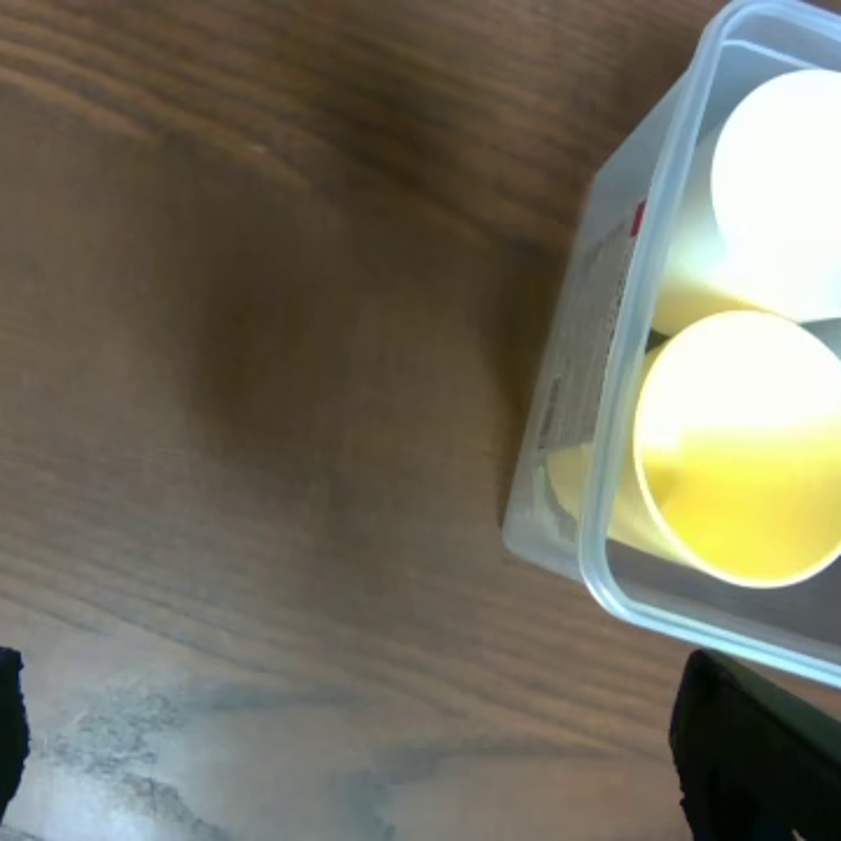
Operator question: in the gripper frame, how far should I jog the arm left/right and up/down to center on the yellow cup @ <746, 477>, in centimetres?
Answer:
14.1 cm to the right, 6.0 cm down
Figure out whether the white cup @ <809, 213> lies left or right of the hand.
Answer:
Right
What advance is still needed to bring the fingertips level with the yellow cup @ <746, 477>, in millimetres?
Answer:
156 mm
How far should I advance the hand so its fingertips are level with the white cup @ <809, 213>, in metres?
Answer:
0.160 m
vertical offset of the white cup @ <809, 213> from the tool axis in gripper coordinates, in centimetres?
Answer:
2.9 cm up
